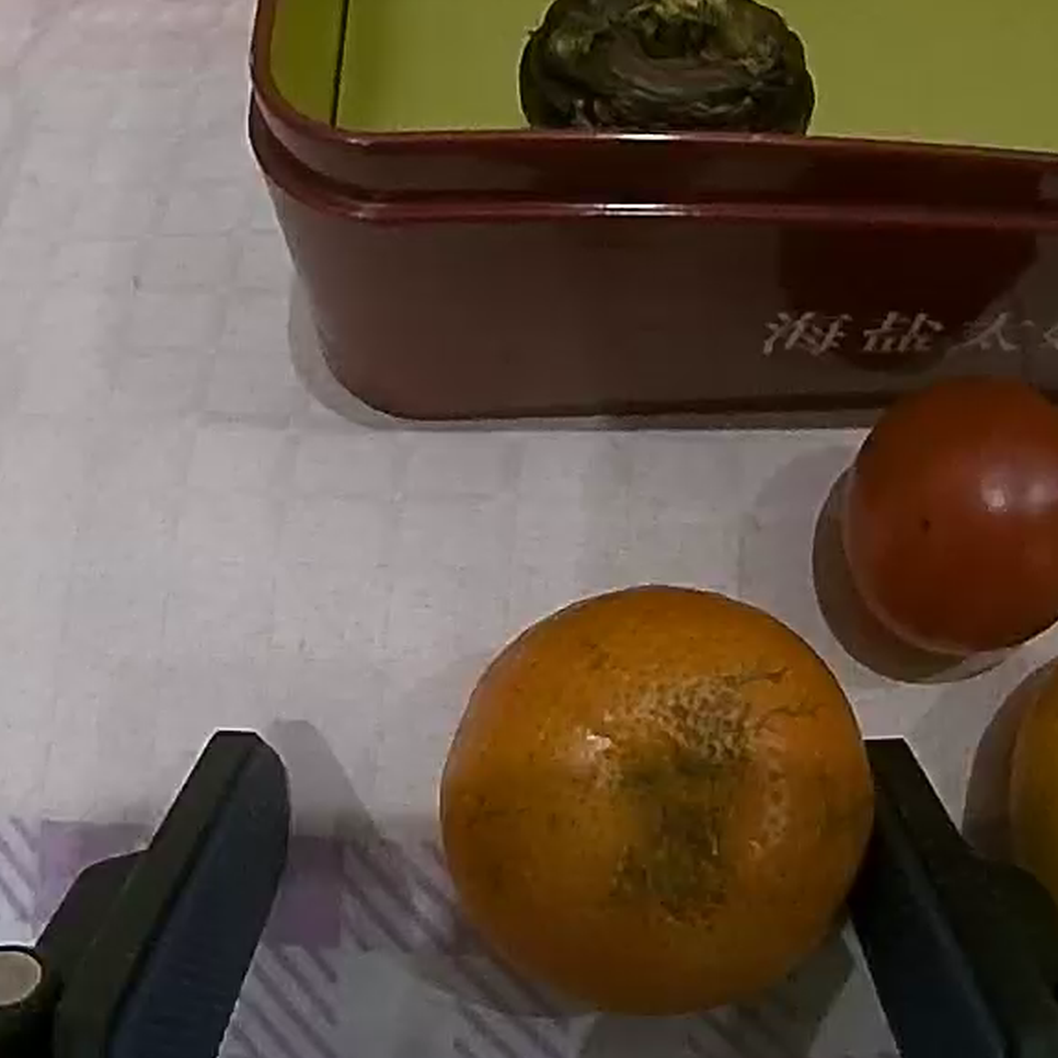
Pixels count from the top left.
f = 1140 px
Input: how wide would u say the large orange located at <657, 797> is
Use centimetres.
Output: Looks like 3.8 centimetres.
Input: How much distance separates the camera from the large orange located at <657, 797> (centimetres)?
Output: Depth: 9.2 centimetres.
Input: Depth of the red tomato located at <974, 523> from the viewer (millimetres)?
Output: About 111 millimetres from the camera.
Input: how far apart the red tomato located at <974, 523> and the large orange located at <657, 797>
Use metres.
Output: About 0.045 metres, straight-line.
